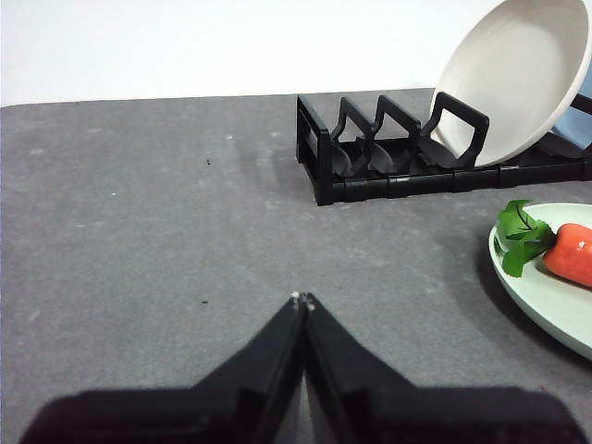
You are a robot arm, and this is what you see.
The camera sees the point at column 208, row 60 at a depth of 28.0 inches.
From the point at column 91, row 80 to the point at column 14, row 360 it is 22.2 inches.
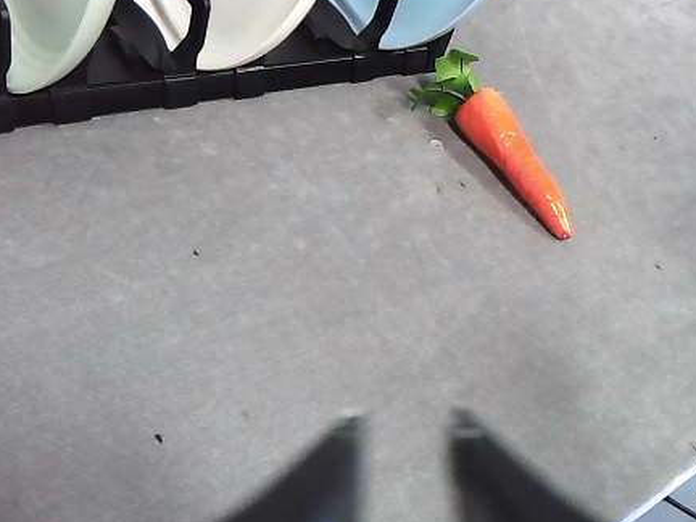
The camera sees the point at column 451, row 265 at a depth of 19.4 inches.
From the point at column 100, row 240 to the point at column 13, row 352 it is 3.3 inches.
